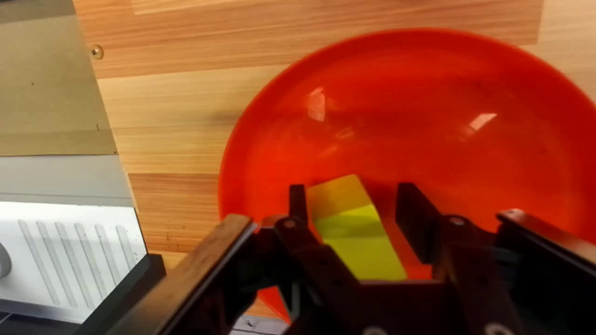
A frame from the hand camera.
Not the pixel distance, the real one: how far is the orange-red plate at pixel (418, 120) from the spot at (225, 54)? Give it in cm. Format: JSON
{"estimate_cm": 10.2}
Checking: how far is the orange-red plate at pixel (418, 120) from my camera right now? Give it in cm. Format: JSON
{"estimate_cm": 16.3}
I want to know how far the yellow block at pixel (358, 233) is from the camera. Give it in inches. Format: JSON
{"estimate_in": 5.9}
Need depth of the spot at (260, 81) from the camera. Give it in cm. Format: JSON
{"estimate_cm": 17.6}
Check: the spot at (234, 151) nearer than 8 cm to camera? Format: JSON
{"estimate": false}
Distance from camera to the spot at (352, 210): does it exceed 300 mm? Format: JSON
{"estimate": false}
